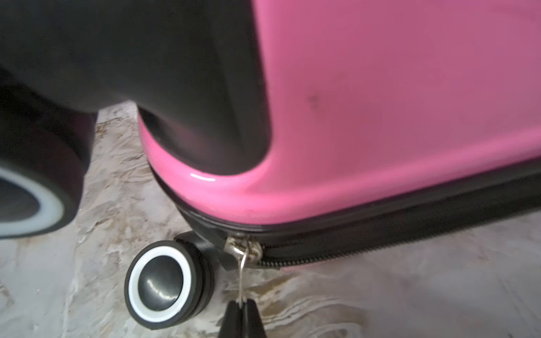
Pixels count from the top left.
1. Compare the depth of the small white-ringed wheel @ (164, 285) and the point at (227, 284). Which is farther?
The point at (227, 284).
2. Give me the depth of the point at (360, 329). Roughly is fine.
Approximately 18 cm.
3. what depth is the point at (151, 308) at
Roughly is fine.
Approximately 15 cm.
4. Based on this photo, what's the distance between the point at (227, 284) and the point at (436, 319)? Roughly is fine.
Approximately 15 cm.
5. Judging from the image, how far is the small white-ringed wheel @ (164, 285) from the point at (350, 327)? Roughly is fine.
Approximately 14 cm.
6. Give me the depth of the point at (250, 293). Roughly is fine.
Approximately 19 cm.
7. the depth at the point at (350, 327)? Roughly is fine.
Approximately 18 cm.
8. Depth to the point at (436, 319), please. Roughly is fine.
Approximately 18 cm.
